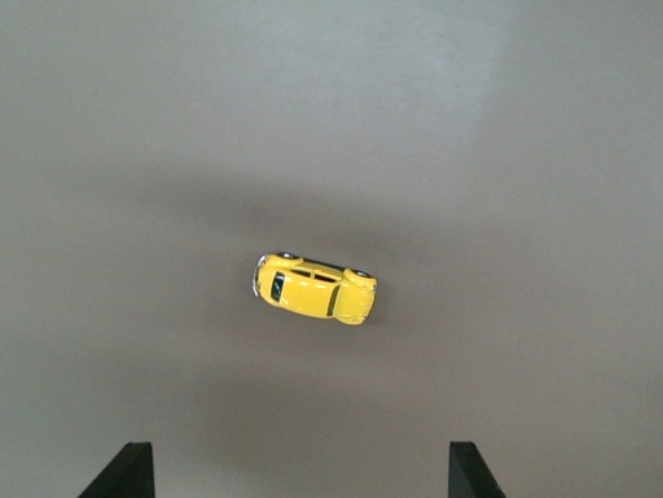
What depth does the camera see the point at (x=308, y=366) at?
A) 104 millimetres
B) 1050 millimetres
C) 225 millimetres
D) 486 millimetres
D
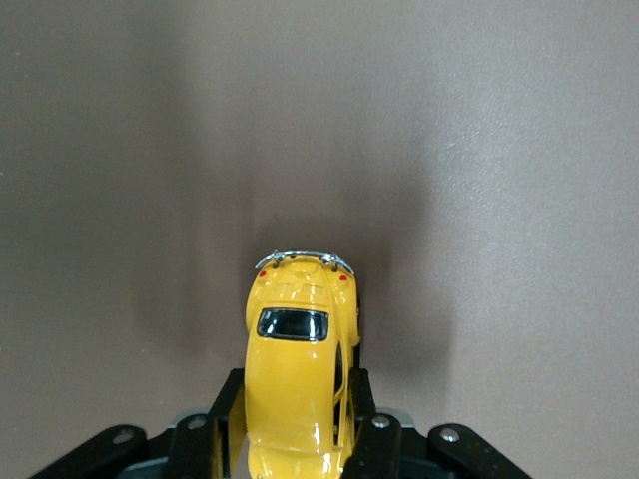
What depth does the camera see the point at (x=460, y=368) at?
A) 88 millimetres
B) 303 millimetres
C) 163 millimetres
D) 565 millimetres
C
